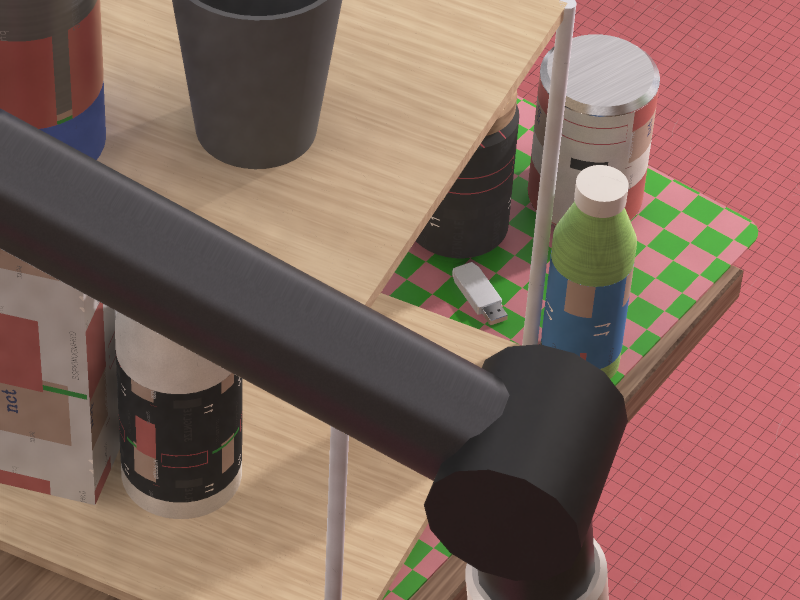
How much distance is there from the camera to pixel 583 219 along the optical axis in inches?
64.35

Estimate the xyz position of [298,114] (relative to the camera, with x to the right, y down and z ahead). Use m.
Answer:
(-0.050, -0.092, 1.408)

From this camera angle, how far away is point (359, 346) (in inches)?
45.81

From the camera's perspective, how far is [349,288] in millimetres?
1377

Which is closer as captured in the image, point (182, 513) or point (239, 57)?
point (239, 57)

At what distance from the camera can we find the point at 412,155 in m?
1.44

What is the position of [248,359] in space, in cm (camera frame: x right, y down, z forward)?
(-6.2, 2.4, 116.6)

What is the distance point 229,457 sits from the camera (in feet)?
5.28

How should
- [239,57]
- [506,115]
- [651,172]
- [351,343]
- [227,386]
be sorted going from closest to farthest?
[351,343]
[239,57]
[227,386]
[506,115]
[651,172]

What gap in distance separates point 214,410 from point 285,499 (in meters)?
0.10

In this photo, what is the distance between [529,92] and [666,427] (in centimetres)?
45.6

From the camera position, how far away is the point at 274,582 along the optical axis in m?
1.60

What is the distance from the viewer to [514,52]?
4.918 feet

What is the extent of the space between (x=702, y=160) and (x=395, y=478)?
123.0cm

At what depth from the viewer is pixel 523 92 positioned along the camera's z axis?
2.88m

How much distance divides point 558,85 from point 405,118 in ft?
0.45

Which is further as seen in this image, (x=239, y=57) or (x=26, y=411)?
(x=26, y=411)
